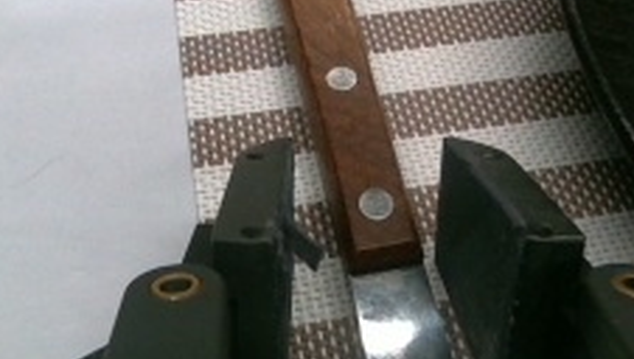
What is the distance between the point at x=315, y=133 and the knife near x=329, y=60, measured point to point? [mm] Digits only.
15
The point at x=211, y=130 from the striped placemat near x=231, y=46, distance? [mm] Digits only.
23
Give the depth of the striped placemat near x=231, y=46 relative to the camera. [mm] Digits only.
134
